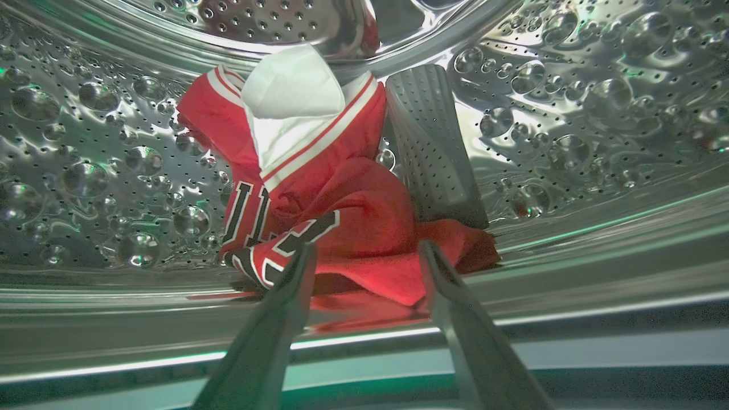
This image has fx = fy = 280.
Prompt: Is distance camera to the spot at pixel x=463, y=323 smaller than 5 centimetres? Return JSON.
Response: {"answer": false}

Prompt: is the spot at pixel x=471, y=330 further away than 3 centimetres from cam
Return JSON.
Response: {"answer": true}

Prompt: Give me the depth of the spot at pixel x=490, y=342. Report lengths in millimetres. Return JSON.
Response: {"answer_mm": 63}

